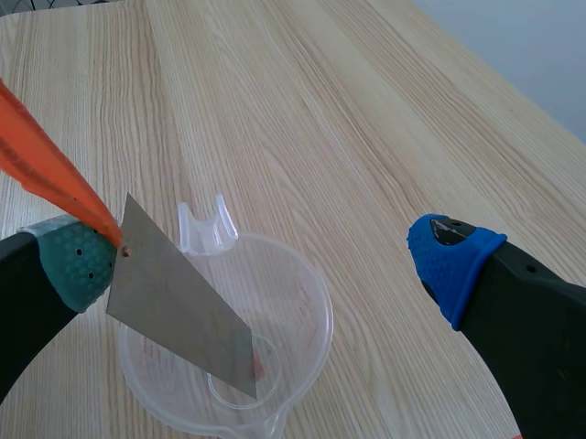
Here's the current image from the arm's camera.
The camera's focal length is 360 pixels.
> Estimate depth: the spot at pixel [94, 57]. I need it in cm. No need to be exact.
44 cm
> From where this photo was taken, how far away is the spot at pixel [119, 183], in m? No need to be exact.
0.32 m
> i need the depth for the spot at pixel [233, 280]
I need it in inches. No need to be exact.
11 in
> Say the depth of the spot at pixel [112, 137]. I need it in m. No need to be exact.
0.36 m
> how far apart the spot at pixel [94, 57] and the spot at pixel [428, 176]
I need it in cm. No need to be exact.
42 cm
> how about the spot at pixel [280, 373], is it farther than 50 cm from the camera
no
